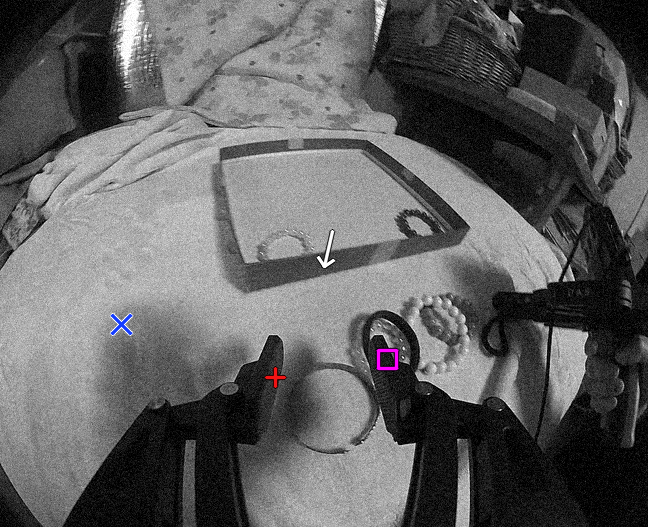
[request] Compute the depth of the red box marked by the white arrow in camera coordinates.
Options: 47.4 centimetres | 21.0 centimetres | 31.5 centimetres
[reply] 21.0 centimetres
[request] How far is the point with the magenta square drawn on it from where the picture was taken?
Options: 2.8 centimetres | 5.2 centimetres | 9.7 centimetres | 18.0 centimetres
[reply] 9.7 centimetres
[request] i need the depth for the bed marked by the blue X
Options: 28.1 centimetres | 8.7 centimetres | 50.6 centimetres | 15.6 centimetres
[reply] 15.6 centimetres
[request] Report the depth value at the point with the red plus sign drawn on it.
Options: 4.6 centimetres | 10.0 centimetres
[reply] 10.0 centimetres
